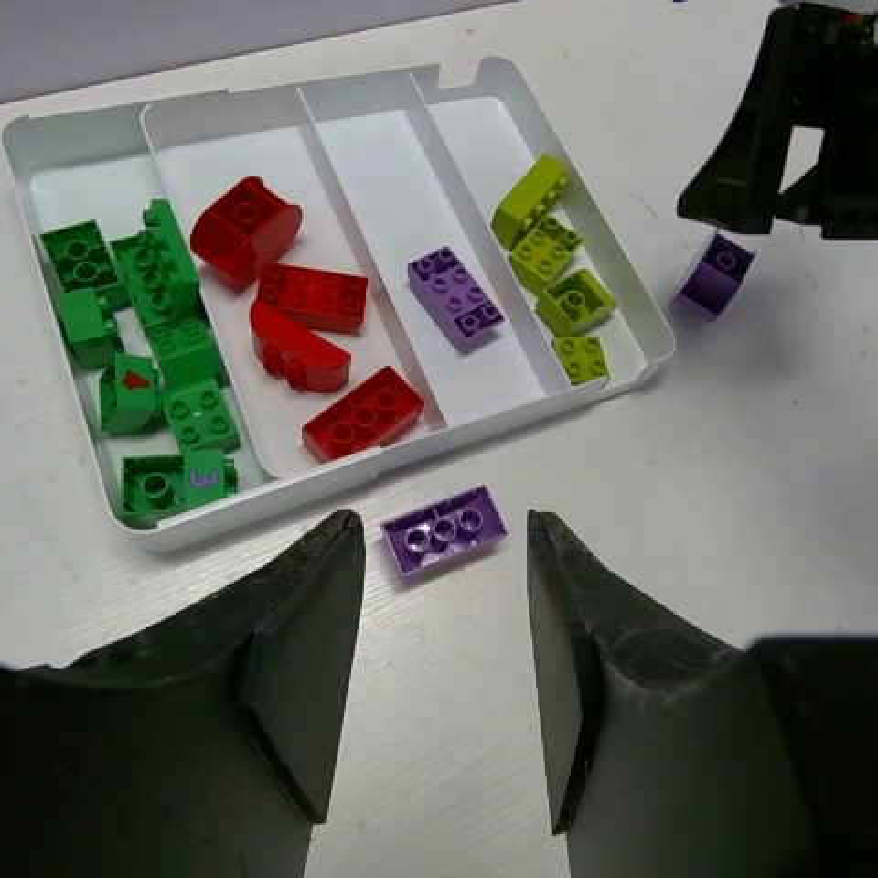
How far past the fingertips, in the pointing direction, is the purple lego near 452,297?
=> About 27.0 centimetres.
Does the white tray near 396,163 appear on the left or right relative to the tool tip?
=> Left, no doubt.
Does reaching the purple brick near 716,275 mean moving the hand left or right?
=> I'm going with right.
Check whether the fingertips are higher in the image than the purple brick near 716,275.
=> No.
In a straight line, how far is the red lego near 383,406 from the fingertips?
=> 27.6 centimetres.
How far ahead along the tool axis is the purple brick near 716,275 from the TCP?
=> The purple brick near 716,275: 30.5 centimetres.
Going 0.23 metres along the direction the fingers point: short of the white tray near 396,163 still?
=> yes
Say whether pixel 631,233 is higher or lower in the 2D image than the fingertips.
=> Pixel 631,233 is higher in the 2D image.
